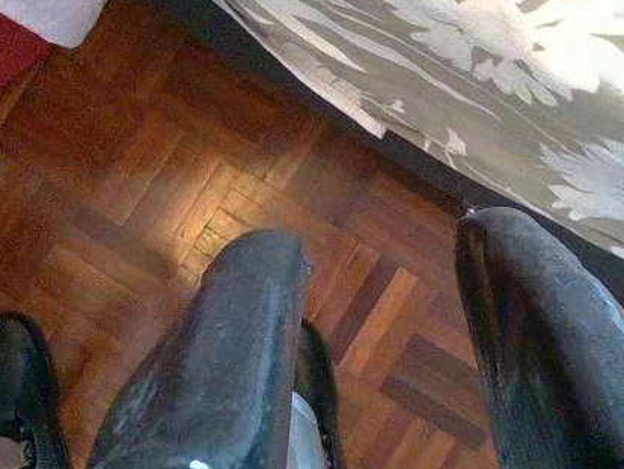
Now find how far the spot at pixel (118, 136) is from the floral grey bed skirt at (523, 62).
Around 52.0 cm.

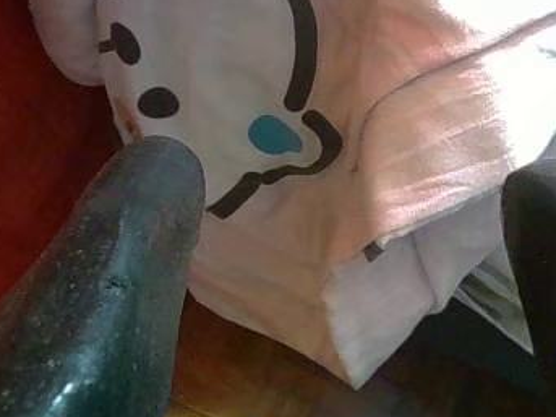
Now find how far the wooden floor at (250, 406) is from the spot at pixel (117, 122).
Around 38.3 cm.

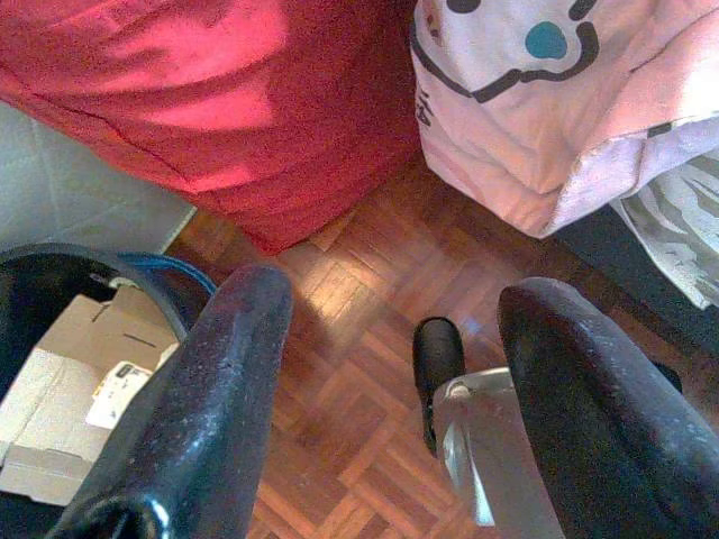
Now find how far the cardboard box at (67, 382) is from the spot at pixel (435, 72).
Around 50.8 cm.

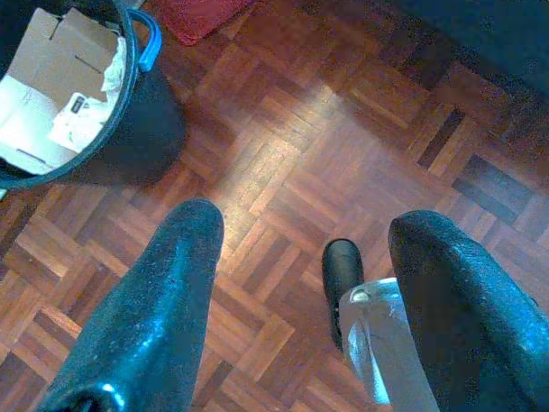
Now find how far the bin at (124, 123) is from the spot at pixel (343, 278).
Around 41.5 cm.

